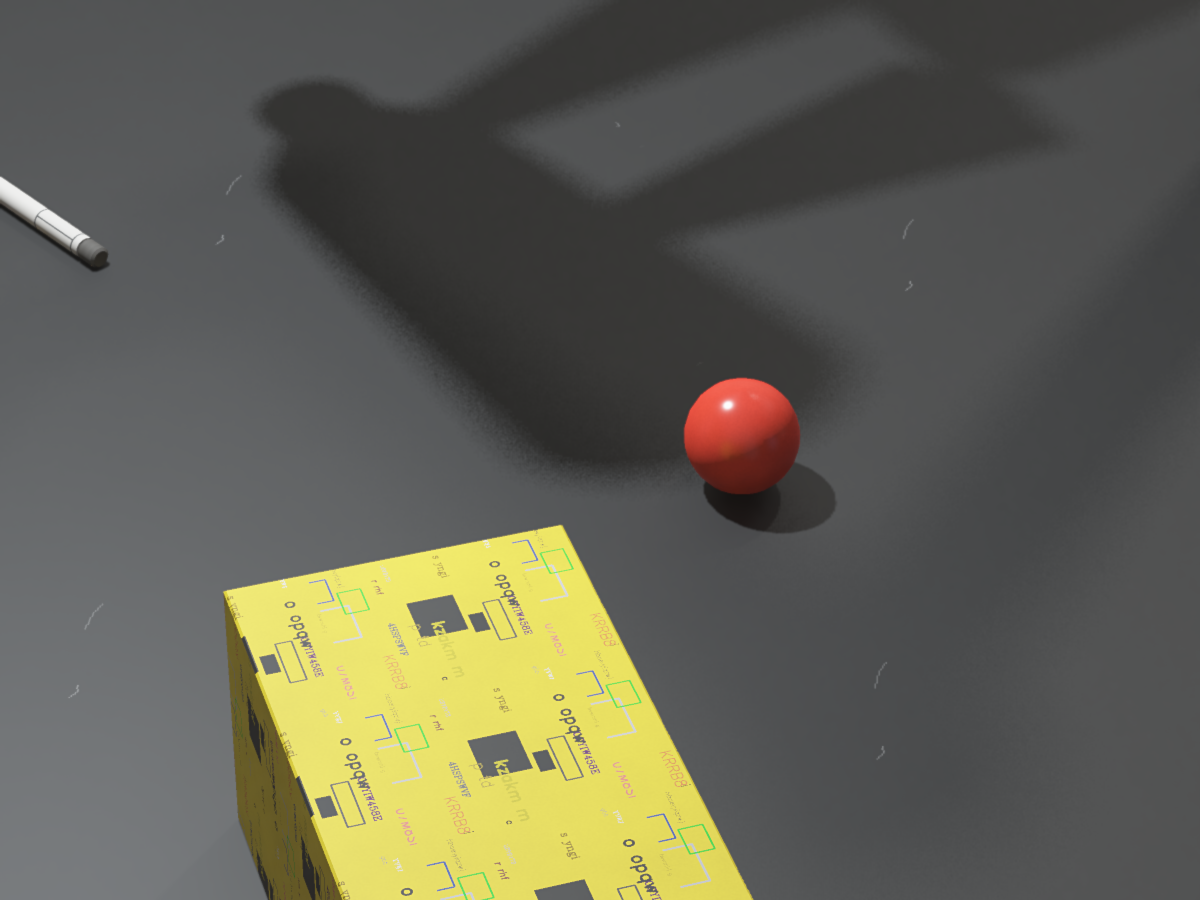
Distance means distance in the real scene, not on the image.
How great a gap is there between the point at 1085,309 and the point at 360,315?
0.288 meters

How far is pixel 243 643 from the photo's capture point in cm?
115.7

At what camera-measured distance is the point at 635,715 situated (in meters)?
1.131

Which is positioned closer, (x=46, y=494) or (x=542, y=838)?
(x=542, y=838)

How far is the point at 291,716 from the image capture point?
1.129m

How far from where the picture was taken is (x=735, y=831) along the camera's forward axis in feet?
4.052

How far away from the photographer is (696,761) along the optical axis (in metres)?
1.262

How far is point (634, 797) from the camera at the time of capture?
110.2 cm

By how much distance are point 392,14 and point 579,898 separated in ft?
2.198

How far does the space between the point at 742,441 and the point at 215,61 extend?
0.383m

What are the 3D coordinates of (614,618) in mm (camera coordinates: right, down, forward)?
(5, 60, 1321)

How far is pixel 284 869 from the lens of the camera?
1161mm

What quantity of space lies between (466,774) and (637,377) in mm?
354

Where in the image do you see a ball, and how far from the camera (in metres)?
(742, 436), 1.350 metres

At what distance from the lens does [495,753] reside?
1.117 m

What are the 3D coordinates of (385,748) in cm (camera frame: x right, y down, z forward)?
(-6.5, 9.0, 111.8)

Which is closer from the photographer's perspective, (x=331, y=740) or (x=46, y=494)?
(x=331, y=740)
